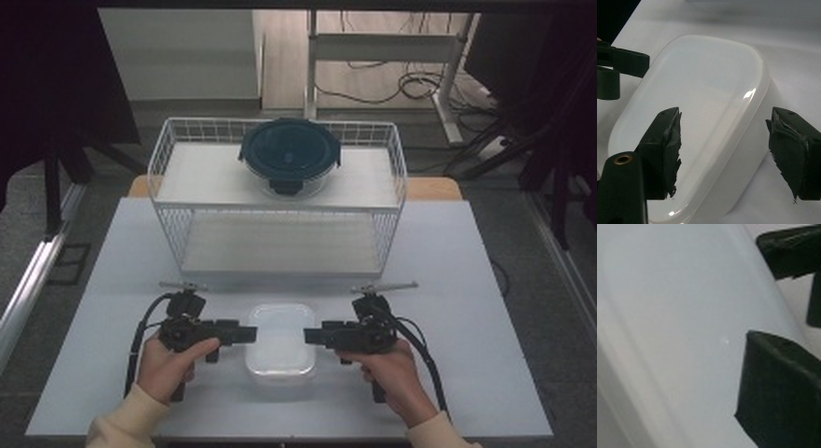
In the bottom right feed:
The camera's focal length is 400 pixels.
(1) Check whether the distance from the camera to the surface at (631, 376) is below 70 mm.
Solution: no
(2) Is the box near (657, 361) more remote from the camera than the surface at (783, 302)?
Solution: no
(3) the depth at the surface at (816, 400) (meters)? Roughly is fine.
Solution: That's 0.08 m.
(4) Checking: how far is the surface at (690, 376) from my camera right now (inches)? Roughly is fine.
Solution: Roughly 5 in.
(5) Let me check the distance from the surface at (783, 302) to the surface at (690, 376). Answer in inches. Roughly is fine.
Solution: About 3 in.
